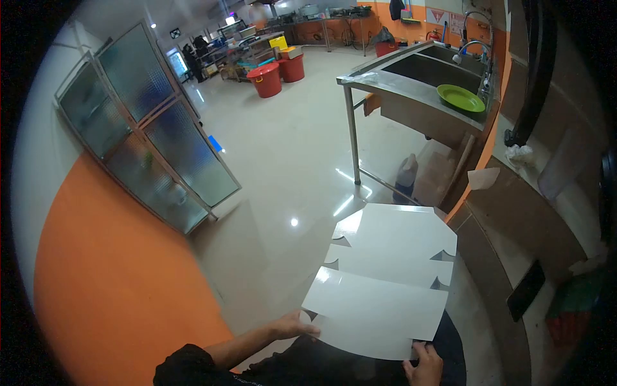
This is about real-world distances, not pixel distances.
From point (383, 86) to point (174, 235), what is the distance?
4.929 feet

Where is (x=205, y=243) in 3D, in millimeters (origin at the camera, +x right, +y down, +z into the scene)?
(-855, 371, 1361)

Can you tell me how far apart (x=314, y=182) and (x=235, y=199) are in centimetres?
71.3

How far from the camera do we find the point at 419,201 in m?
1.073

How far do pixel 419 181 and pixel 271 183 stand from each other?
3.878 feet

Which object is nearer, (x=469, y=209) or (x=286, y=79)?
(x=469, y=209)

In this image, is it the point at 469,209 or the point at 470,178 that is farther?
the point at 469,209

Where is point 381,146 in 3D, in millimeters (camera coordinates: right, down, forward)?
(635, -459, 1708)

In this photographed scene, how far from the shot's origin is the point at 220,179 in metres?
1.418

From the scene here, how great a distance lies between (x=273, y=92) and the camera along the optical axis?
98.46 inches

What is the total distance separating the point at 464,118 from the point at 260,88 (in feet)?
8.871

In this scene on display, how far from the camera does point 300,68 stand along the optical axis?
8.499 ft

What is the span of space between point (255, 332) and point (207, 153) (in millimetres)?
1213

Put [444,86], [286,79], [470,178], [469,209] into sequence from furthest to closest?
1. [286,79]
2. [444,86]
3. [469,209]
4. [470,178]

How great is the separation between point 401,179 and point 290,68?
243.4 centimetres

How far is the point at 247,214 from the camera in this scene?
5.080 feet

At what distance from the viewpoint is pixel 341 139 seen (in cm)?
199.4

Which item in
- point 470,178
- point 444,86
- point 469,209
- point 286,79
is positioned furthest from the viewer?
point 286,79

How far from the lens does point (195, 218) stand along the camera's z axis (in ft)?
4.578

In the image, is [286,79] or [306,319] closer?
[306,319]

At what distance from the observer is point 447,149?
1422 millimetres

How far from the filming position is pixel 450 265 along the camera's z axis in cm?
31.0

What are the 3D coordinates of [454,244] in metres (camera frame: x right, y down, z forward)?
(0.296, 0.101, 0.326)
